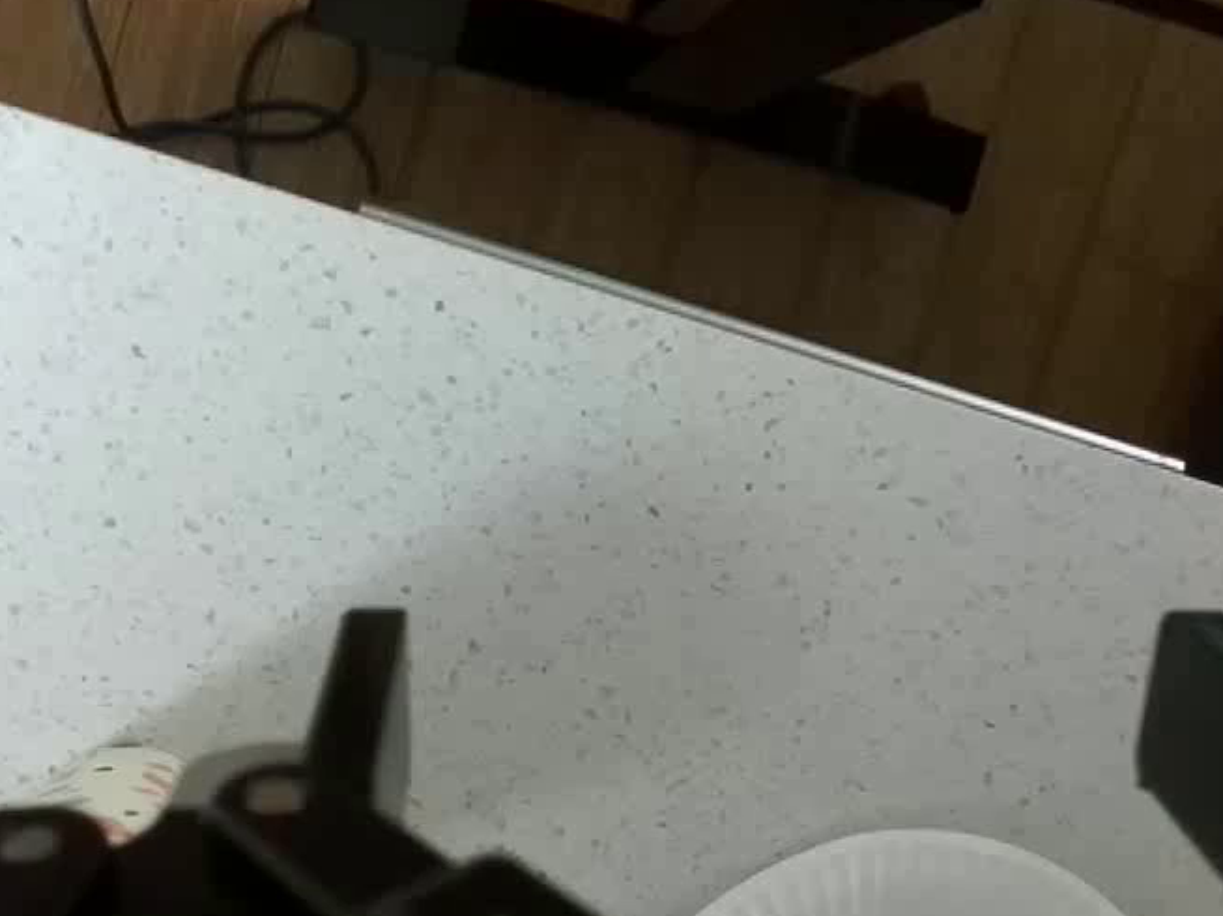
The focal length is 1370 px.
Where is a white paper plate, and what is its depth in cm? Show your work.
Location: (928, 900)
Edges: (705, 906), (1107, 901)
Span in the image = √((1107 − 705)² + (906 − 901)²) = 402 px
Real span ≈ 13.6 cm
Depth = focal length × real span ÷ span in the image = 1370 × 13.6 ÷ 402 = 46.3 cm
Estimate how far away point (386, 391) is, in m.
0.41
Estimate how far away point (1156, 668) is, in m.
0.16
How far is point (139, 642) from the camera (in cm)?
40.4
